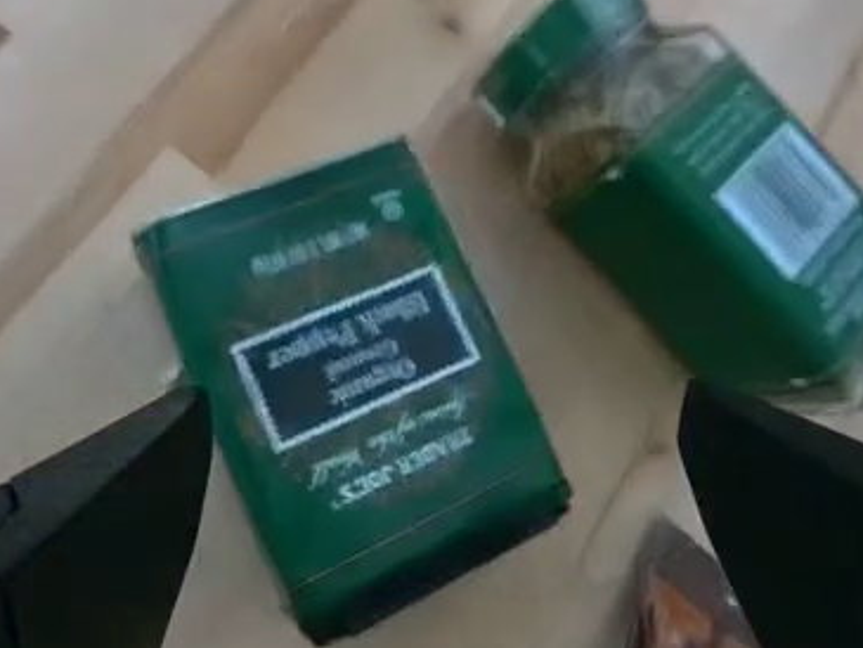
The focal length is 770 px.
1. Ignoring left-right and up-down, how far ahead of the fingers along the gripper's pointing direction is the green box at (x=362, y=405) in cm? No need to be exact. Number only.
3
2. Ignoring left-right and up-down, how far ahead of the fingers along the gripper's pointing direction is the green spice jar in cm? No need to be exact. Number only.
5
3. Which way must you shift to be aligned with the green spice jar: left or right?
right
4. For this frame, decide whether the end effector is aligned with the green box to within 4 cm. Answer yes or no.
yes
